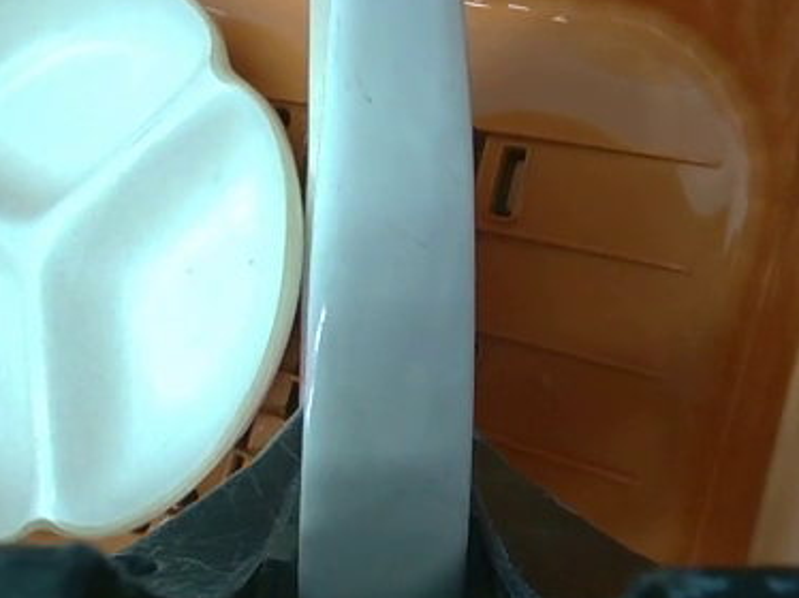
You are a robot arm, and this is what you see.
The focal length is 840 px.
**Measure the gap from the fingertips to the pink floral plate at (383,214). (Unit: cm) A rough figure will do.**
Approximately 7 centimetres.

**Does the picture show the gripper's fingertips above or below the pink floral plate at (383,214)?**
Below.

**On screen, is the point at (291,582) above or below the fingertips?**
Below.

